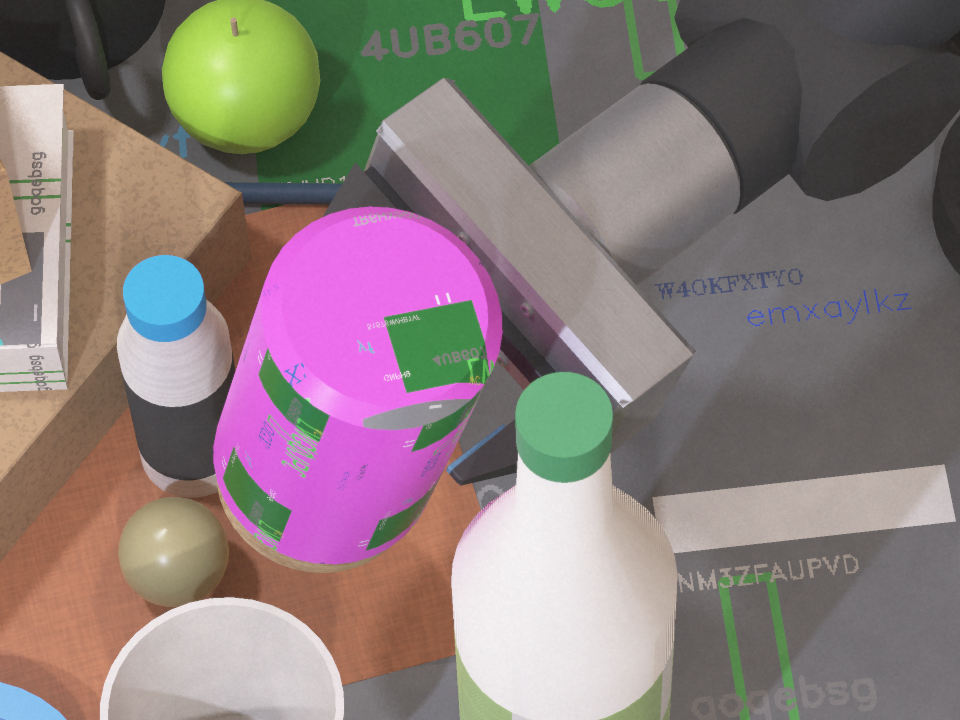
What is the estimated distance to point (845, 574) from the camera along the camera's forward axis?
1.430 metres

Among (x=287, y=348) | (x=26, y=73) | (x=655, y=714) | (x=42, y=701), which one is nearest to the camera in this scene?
(x=287, y=348)

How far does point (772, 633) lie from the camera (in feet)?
4.653

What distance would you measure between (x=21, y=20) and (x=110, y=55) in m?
0.047

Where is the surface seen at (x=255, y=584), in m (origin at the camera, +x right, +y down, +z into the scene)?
(-0.088, 0.088, 1.433)

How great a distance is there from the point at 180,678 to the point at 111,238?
18.9cm

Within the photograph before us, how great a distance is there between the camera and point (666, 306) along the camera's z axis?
149.1 cm

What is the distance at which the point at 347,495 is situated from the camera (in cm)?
124.7

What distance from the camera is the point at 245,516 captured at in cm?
129.9

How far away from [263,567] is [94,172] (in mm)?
174

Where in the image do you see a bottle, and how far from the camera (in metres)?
(174, 373), 1.369 metres

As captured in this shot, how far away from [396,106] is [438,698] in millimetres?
273

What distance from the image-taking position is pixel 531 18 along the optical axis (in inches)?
61.49

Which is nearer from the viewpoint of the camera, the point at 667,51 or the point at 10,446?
the point at 10,446

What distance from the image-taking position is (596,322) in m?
1.270

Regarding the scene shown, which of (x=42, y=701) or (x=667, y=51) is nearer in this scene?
(x=42, y=701)

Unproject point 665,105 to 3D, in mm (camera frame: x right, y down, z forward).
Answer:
(67, -92, 1313)

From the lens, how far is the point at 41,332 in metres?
1.390
